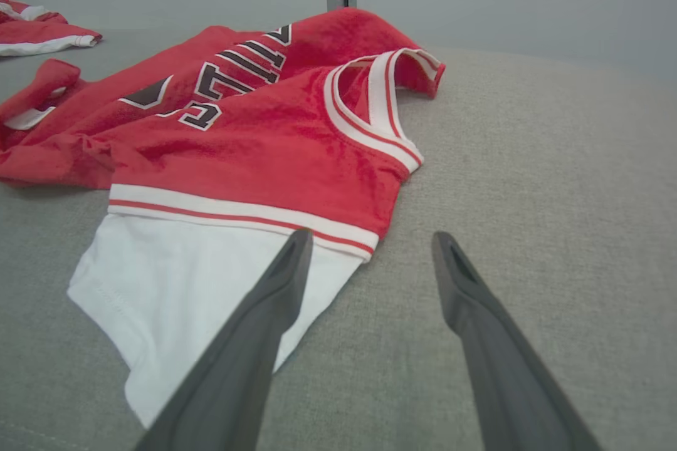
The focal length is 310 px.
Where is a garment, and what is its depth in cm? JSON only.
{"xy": [247, 148], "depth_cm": 21.2}
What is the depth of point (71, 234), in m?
0.181
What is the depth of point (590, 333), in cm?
15.2
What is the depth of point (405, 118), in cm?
25.5
